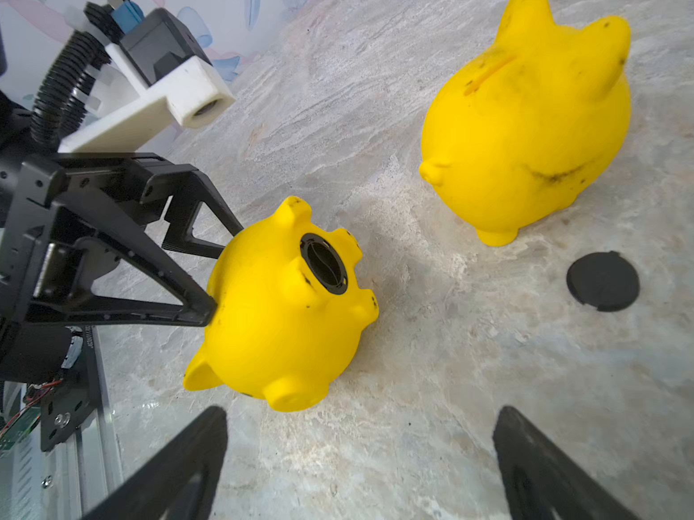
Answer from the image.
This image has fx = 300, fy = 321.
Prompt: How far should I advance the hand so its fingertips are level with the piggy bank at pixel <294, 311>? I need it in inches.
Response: 2.6 in.

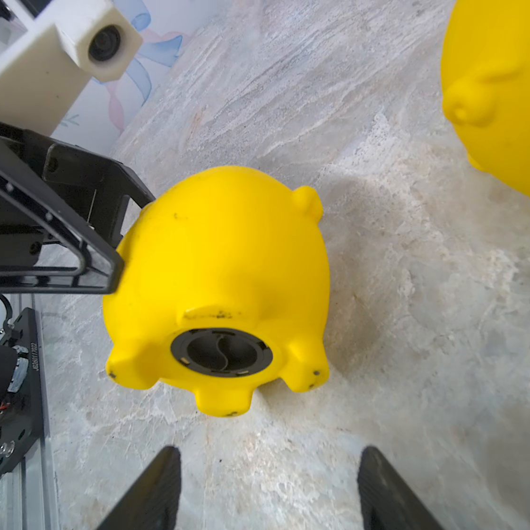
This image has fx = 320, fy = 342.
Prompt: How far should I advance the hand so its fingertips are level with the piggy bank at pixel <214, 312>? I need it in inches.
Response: 1.3 in.

